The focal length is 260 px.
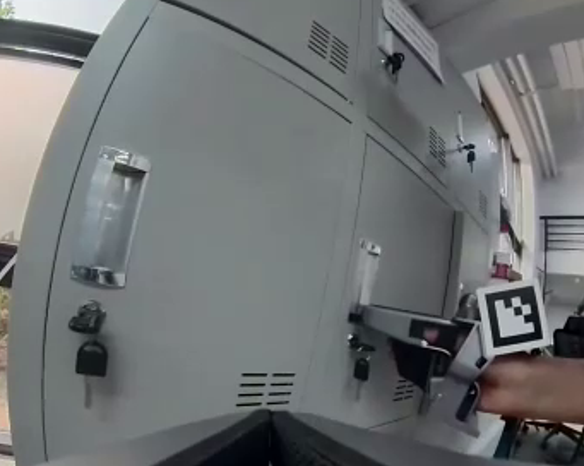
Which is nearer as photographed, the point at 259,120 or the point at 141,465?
the point at 141,465

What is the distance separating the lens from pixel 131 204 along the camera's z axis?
0.183 m

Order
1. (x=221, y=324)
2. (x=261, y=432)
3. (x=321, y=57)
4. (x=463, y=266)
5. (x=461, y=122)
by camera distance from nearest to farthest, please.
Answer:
1. (x=261, y=432)
2. (x=221, y=324)
3. (x=321, y=57)
4. (x=463, y=266)
5. (x=461, y=122)

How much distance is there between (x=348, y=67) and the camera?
1.165 ft

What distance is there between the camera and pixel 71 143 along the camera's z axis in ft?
0.524

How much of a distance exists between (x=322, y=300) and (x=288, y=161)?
15.6cm

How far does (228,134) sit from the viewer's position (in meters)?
0.239

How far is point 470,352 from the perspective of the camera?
8.00 inches

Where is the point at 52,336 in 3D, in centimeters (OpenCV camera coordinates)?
(-17.8, 6.9, 13.4)

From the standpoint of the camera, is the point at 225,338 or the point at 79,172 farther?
the point at 225,338

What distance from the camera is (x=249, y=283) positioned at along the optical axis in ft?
0.774

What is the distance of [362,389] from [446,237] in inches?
13.30

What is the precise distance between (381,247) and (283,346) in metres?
0.194

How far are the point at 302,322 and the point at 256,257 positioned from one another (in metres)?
0.090

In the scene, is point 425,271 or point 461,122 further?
point 461,122

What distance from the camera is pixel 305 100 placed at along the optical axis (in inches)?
11.77

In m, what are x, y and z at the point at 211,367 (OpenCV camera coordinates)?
(-0.072, 0.120, 0.205)

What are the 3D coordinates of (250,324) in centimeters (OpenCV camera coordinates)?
(-3.9, 8.7, 23.2)

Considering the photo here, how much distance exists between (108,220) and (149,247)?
3.9cm

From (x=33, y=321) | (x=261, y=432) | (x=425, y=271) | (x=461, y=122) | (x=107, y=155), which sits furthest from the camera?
(x=461, y=122)

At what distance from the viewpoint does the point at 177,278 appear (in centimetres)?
19.8

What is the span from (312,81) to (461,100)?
0.569 meters

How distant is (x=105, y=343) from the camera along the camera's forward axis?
6.18 inches
